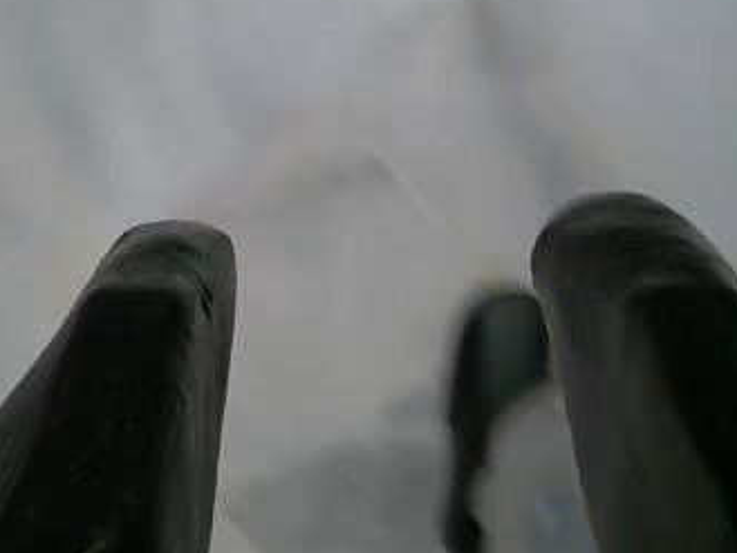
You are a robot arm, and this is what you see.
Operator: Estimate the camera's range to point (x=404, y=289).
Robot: Around 0.628 metres
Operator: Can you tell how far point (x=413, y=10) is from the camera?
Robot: Around 0.621 metres
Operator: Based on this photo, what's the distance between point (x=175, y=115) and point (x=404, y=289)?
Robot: Around 0.199 metres
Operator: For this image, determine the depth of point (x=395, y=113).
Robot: Around 0.623 metres
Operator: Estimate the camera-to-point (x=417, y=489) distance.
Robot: Around 0.635 metres
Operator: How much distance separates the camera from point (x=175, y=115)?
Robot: Around 0.619 metres
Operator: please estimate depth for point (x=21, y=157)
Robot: Around 0.620 metres
